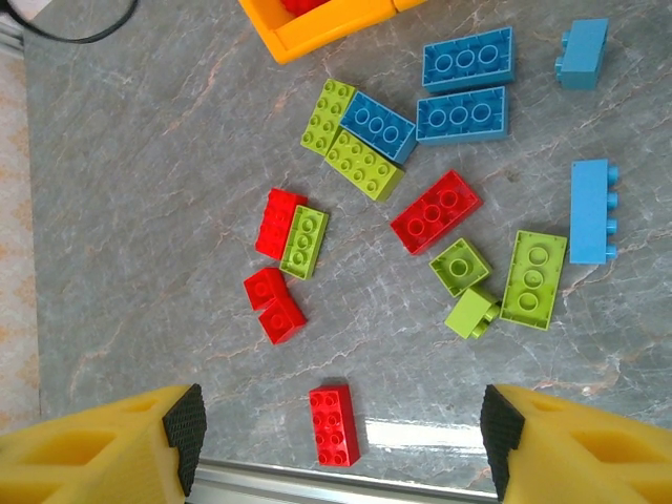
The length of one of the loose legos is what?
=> 2.5 inches
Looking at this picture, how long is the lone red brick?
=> 2.6 inches
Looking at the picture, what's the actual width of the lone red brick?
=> 1.5 inches
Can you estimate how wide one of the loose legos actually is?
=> 1.3 inches
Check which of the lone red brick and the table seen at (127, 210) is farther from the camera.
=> the table
